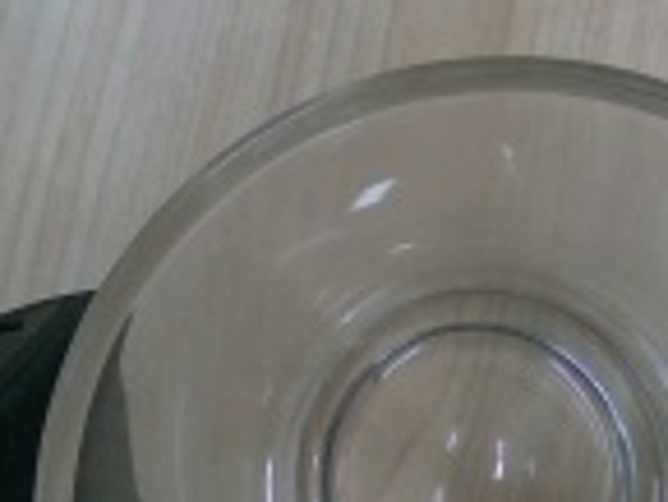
The surface at 292,6 and the surface at 338,435 are 2.9 in apart.
The surface at 287,52 and the surface at 29,297 are 2.3 in apart.
The surface at 301,2 and the surface at 541,439 are 3.3 in apart.
The z-distance from the camera to the surface at 338,435 is 6.1 in.
The estimated depth of the surface at 29,297 from the camera is 6.7 in.
